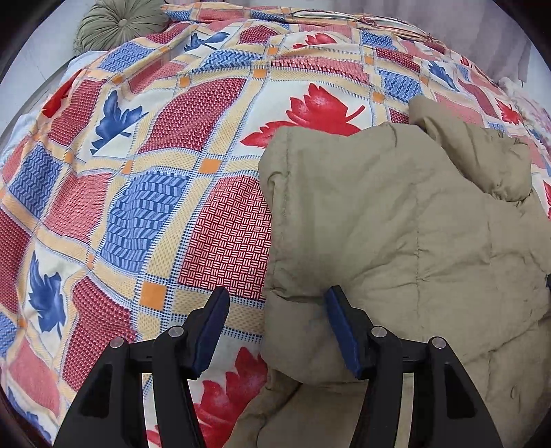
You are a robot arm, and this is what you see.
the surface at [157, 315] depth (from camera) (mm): 123
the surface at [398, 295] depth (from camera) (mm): 106
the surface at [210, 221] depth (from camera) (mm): 150
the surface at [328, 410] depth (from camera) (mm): 88
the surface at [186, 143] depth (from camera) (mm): 187
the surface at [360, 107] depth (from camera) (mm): 226
